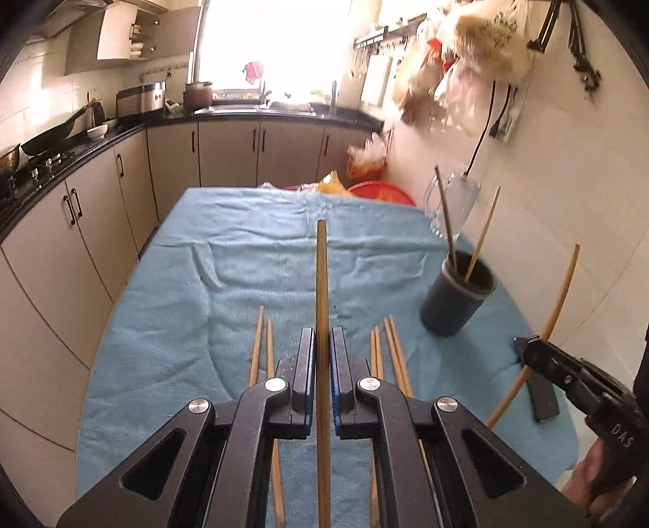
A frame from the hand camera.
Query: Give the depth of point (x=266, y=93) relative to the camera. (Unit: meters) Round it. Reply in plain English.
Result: Point (x=266, y=93) sits 1.4 meters from the camera.
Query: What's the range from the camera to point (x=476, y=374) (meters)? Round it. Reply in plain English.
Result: Along the camera's viewing axis, point (x=476, y=374) is 0.3 meters out.
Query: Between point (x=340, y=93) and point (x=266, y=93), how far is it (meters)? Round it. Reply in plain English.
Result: A straight line from point (x=266, y=93) to point (x=340, y=93) would be 0.5 meters long.
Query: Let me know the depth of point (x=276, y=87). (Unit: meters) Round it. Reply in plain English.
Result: Point (x=276, y=87) has a depth from the camera of 1.5 meters.
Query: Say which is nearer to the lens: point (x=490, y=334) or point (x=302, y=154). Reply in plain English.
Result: In the depth comparison of point (x=490, y=334) and point (x=302, y=154), the closer one is point (x=490, y=334).
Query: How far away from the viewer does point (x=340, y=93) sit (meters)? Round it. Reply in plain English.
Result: From the lens, point (x=340, y=93) is about 1.5 meters away.
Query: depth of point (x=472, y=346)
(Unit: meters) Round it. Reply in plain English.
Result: The depth of point (x=472, y=346) is 0.3 meters.
